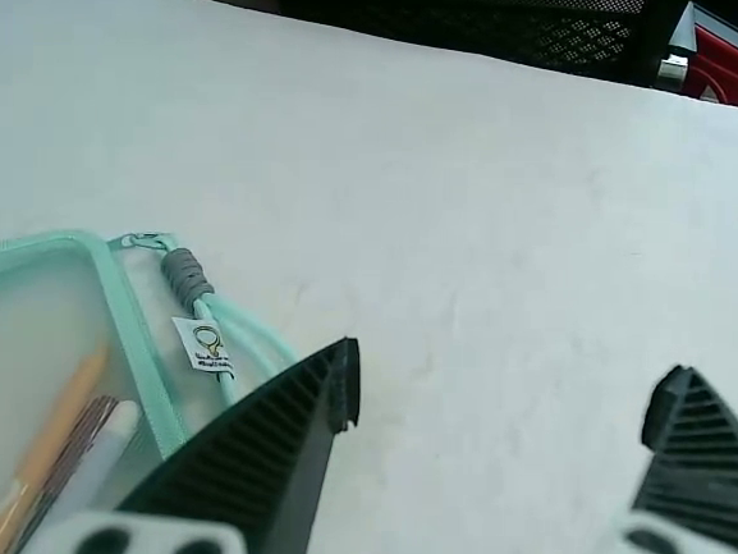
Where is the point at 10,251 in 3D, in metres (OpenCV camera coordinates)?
(-0.181, -0.013, 0.296)

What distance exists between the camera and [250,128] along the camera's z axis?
376mm

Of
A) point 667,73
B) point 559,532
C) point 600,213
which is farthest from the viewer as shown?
point 667,73

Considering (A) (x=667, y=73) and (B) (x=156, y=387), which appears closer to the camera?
(B) (x=156, y=387)

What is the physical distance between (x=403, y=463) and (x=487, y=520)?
3.9 centimetres

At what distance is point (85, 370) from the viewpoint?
10.22 inches

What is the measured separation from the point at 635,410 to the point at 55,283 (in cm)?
28.5

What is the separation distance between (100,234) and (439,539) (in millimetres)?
234

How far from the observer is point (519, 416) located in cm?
25.5

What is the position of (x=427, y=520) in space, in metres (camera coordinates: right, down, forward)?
(0.023, 0.095, 0.229)

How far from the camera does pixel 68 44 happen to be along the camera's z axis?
43.6cm

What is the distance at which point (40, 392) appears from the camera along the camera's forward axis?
0.863 ft

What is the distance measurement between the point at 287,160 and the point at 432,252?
11.3cm

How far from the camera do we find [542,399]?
0.259 m

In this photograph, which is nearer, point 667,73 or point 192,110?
point 192,110

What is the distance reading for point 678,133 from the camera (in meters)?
0.367

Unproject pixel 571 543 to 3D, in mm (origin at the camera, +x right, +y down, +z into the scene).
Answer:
(77, 101, 224)

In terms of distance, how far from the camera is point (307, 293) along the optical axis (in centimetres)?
29.6

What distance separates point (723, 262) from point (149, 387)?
29.0 centimetres

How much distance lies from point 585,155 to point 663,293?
0.344 feet

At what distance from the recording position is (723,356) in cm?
27.2

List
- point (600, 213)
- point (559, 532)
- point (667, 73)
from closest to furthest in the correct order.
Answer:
point (559, 532)
point (600, 213)
point (667, 73)

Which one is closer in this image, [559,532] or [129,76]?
[559,532]
